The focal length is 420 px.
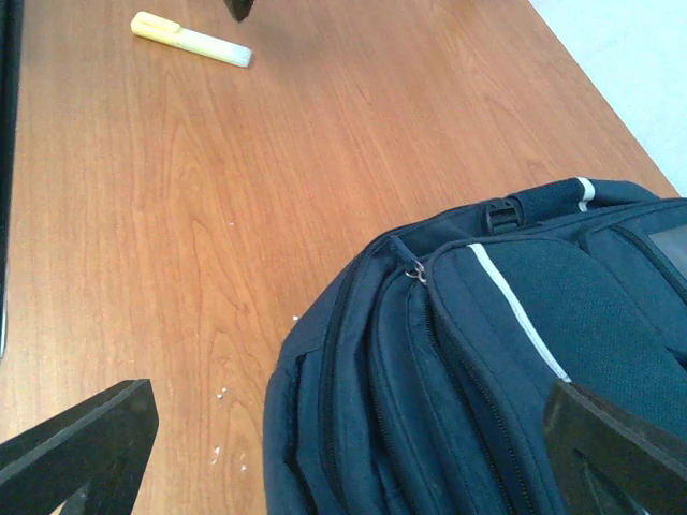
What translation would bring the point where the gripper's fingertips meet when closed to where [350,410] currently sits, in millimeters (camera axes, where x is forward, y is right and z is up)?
(108, 2, -41)

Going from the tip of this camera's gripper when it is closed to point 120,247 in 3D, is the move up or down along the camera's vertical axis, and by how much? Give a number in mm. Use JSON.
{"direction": "up", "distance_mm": 41}

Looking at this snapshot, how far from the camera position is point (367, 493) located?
0.600 feet

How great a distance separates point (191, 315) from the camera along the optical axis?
0.975 ft

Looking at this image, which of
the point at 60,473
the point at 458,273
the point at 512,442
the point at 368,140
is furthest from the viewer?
the point at 368,140

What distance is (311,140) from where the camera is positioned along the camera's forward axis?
0.412 meters

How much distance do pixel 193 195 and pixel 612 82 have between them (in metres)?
0.590

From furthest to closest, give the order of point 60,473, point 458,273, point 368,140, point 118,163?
point 368,140 → point 118,163 → point 458,273 → point 60,473

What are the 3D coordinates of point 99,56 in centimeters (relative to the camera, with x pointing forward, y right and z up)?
(39.7, -23.4, 19.1)

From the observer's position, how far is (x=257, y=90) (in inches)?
16.78

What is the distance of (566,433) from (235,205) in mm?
311

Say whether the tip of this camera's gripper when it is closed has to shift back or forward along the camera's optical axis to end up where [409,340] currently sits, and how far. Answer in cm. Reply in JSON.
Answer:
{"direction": "forward", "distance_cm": 14.1}

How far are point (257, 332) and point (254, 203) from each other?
115mm

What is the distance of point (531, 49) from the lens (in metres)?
0.615

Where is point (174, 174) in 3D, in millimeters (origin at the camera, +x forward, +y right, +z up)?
(352, -143, 69)

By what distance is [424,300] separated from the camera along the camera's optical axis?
25.5 cm

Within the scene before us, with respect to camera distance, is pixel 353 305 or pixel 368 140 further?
pixel 368 140

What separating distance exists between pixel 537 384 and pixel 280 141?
30.1 centimetres

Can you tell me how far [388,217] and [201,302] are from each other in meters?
0.180

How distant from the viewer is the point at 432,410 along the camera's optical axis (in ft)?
0.712

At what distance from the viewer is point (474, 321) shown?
0.794 feet

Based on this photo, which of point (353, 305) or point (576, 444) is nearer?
point (576, 444)

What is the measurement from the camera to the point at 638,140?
564 millimetres

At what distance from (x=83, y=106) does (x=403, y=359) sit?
348mm

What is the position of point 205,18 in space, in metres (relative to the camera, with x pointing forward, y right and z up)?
(0.463, -0.154, 0.264)

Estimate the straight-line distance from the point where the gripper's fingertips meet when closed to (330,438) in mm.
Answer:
119

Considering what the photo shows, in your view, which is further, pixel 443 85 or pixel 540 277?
pixel 443 85
